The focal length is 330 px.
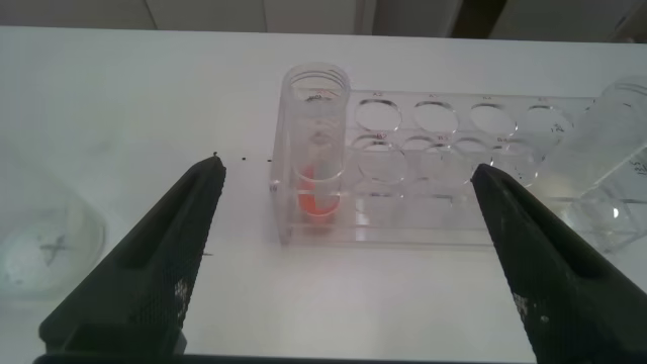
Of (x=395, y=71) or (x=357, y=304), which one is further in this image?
(x=395, y=71)

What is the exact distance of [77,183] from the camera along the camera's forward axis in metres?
0.249

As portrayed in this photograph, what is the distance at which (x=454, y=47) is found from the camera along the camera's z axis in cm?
35.2

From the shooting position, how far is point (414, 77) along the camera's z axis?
1.065 feet

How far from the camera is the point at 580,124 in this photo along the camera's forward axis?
17.2cm

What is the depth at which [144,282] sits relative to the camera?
72 millimetres

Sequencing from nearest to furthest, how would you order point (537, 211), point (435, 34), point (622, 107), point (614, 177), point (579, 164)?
point (537, 211) < point (622, 107) < point (579, 164) < point (614, 177) < point (435, 34)

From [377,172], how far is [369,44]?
0.208 metres

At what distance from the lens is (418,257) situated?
0.225m

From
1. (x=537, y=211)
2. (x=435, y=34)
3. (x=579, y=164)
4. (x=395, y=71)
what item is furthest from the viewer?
(x=435, y=34)

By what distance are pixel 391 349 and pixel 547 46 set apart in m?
0.366

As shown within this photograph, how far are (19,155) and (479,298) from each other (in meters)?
0.362

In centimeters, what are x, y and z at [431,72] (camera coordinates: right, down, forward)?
(11.1, -11.4, 32.9)

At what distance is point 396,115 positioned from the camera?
8.12 inches

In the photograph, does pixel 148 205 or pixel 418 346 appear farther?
pixel 148 205

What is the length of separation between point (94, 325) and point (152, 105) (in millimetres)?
272

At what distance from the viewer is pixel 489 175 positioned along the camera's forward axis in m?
0.112

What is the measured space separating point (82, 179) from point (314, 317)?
0.206 metres

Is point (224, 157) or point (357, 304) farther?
point (224, 157)

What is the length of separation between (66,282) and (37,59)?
0.247 metres

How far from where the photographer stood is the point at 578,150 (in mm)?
182

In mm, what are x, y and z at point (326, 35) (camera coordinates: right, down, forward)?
(5, -160, 351)

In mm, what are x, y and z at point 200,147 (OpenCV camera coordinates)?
(-99, -32, 269)
